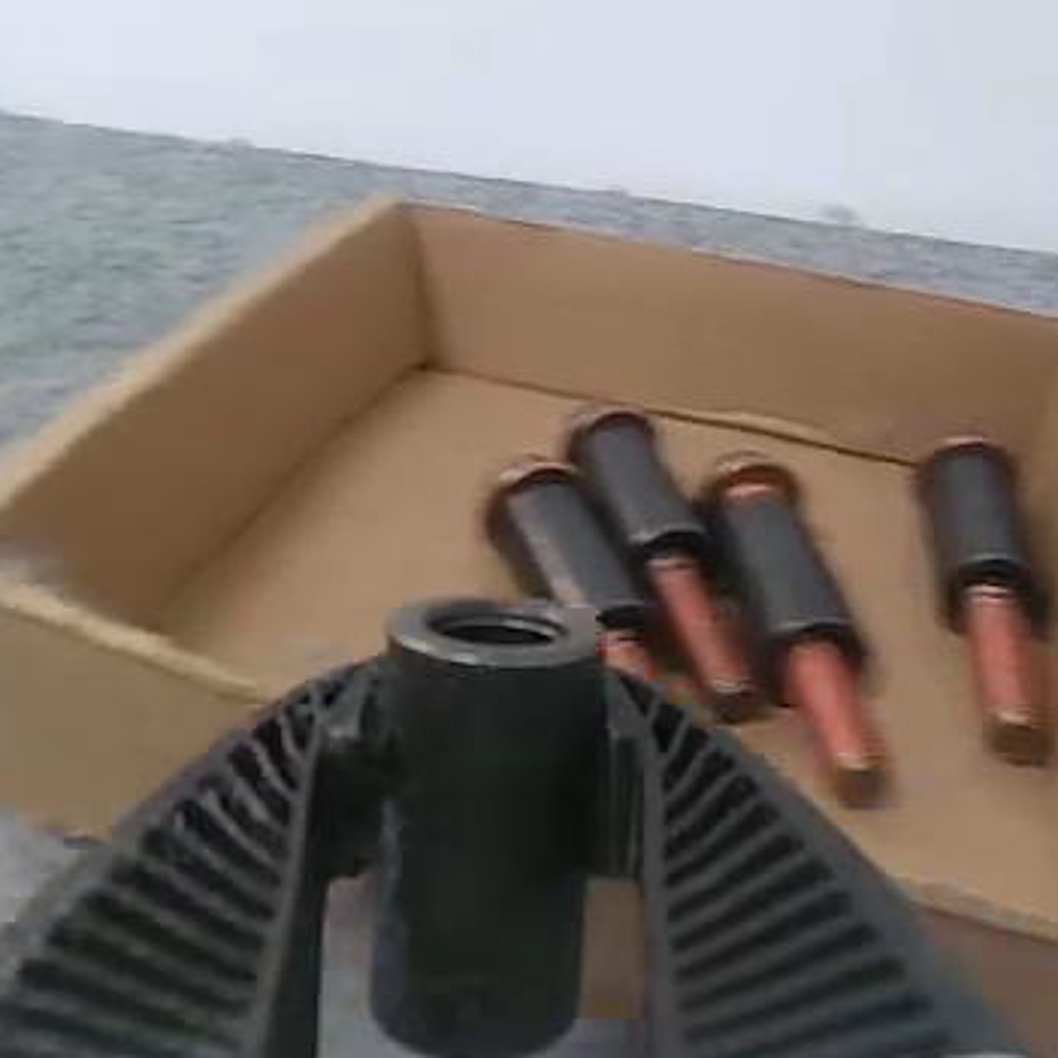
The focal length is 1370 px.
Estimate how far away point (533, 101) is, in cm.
43.1
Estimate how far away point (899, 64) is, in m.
0.398
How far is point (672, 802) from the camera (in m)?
0.103
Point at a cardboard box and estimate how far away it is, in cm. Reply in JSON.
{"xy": [68, 690], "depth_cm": 16.8}
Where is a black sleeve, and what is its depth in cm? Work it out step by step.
Position in the image: (482, 823)
Opposite edges: (370, 831), (606, 831)
Span in the image = 606 - 370 = 236 px
True span: about 2.0 cm
Distance = focal length * true span / span in the image = 1370 * 2.0 / 236 = 11.6 cm
